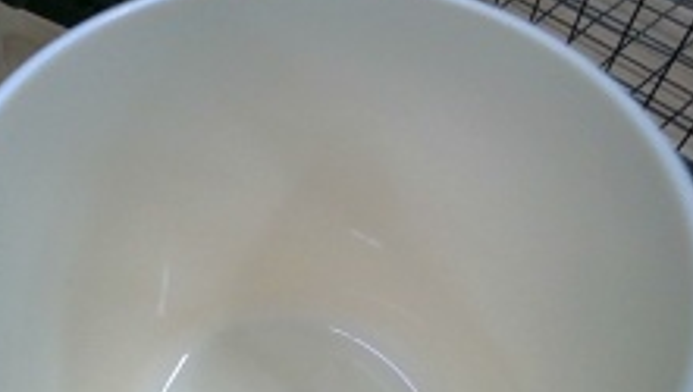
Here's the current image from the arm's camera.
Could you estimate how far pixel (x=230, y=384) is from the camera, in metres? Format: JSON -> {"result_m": 0.12}
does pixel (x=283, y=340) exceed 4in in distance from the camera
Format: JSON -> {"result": true}
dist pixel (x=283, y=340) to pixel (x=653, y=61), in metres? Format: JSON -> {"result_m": 0.17}
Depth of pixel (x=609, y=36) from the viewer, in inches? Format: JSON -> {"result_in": 10}
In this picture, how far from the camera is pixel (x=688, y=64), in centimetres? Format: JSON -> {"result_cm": 23}
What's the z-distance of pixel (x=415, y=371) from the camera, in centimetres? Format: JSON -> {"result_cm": 12}
